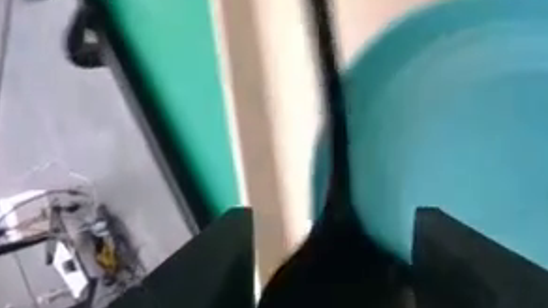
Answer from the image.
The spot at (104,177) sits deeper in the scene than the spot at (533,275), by 129.7 inches.
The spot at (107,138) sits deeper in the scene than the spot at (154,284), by 122.8 inches.
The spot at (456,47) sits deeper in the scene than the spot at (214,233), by 8.0 inches.
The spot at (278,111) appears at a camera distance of 18.2 inches.
